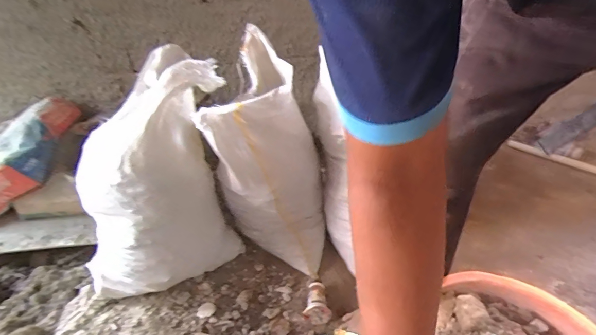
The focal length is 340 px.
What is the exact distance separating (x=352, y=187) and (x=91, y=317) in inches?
30.57

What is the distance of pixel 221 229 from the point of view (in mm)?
860

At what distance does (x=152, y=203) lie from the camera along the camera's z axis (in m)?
0.692

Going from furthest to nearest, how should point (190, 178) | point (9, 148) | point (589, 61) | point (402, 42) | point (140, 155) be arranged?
point (9, 148), point (190, 178), point (140, 155), point (589, 61), point (402, 42)

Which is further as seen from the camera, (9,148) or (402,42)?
(9,148)

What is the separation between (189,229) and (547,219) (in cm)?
105.5

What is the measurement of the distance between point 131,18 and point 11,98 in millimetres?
598

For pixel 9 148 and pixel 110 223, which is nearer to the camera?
pixel 110 223

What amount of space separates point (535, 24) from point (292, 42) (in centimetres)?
79.3

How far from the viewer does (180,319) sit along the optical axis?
2.548ft

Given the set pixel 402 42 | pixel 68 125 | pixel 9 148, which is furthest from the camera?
pixel 68 125

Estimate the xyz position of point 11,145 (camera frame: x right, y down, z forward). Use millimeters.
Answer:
(-815, -62, 956)

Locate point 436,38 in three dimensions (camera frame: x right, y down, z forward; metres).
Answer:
(0.087, -0.081, 0.211)

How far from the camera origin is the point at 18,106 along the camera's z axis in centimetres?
122.2

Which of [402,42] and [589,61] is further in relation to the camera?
[589,61]

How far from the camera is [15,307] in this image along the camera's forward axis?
858 mm

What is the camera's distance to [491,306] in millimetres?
676

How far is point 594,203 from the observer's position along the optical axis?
3.469ft

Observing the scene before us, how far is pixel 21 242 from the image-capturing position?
946mm

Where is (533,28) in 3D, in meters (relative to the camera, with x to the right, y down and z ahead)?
(0.299, -0.176, 0.425)

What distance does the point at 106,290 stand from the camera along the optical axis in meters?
0.776

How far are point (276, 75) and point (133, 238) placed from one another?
0.496m

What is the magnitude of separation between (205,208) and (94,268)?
28.6 cm
